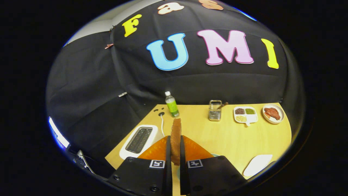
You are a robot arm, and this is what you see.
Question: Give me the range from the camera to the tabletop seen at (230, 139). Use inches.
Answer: around 12.9 inches

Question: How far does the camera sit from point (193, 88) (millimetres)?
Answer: around 646 millimetres

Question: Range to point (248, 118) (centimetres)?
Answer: around 36.5 centimetres

